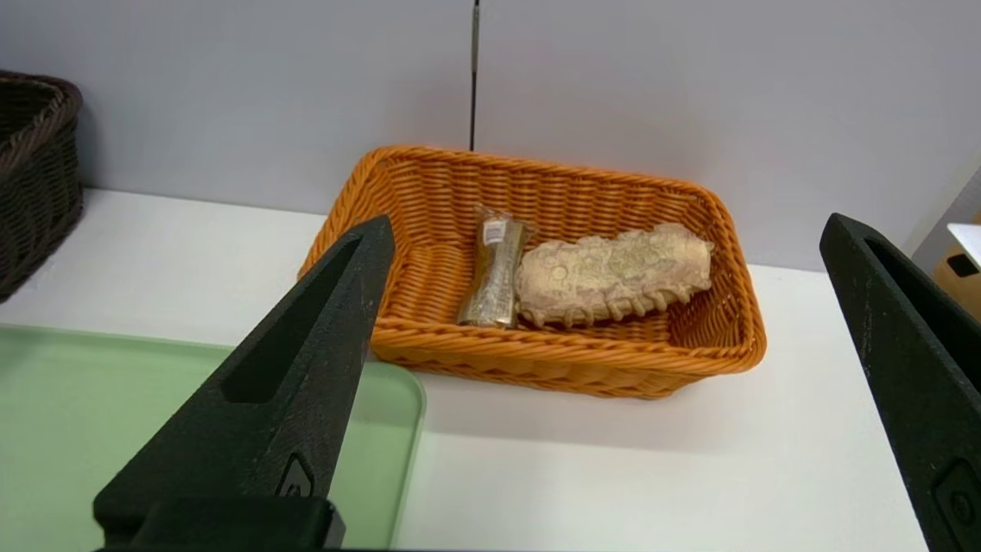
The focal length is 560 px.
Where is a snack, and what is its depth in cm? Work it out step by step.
Location: (592, 280)
Edge pixels: (517, 291), (709, 261)
Size in the image = √((709 − 517)² + (291 − 261)²) = 194 px
True size ≈ 14.2 cm
Depth = focal length × true size ÷ size in the image = 560 × 14.2 ÷ 194 = 41.0 cm
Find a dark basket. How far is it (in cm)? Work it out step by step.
Location: (40, 98)
Edge pixels: (41, 76), (41, 264)
Size in the image = 264 − 76 = 188 px
True size ≈ 14.3 cm
Depth = focal length × true size ÷ size in the image = 560 × 14.3 ÷ 188 = 42.6 cm
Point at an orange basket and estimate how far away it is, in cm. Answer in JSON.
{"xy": [639, 358], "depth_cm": 33.0}
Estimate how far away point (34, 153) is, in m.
0.386
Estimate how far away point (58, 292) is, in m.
0.419
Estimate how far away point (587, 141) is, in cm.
45.8
